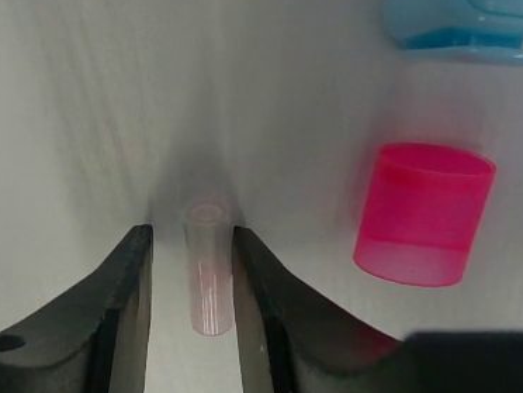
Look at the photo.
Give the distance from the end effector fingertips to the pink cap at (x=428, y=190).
6.1 centimeters
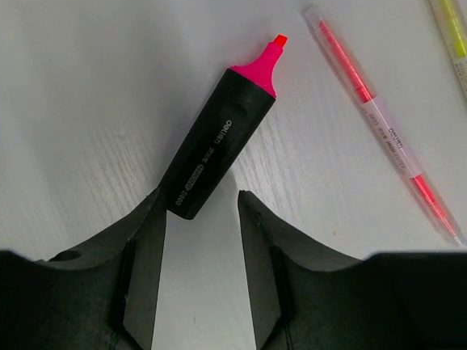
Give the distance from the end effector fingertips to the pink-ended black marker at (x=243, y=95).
5.1 centimeters
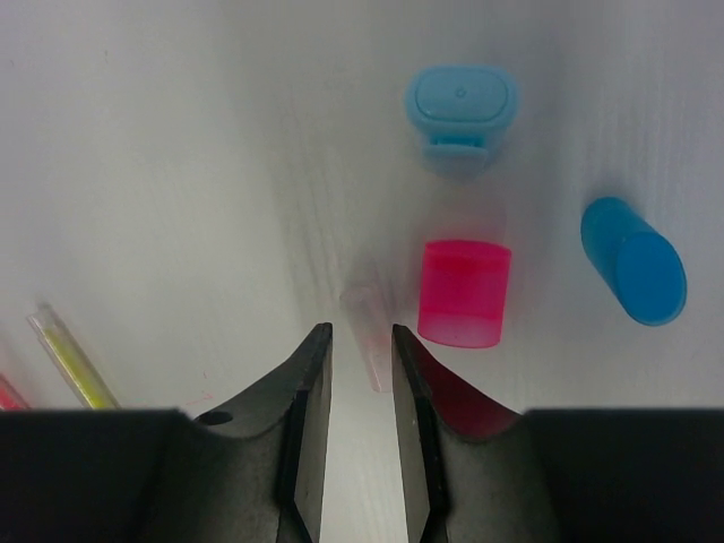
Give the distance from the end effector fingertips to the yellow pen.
13.9 centimeters
